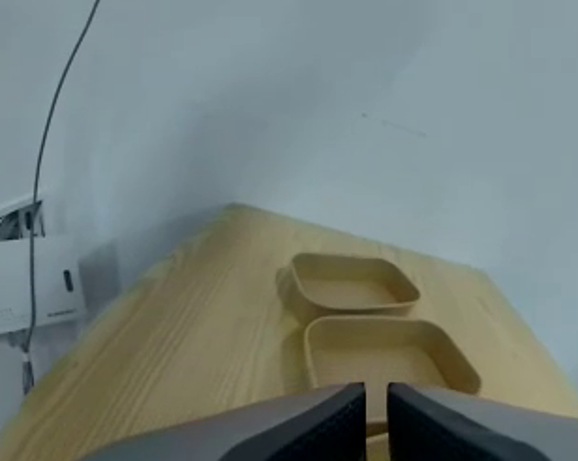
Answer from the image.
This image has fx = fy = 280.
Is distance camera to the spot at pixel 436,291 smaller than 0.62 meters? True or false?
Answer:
True
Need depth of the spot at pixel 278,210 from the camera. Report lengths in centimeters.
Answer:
Approx. 61.0 centimeters
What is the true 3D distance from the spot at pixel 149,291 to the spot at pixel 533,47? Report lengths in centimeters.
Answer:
Approx. 77.2 centimeters
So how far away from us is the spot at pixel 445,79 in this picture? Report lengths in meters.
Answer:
Approx. 0.445 meters
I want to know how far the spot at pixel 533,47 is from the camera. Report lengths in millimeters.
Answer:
Approx. 370 millimeters
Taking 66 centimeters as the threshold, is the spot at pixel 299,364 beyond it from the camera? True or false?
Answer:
False
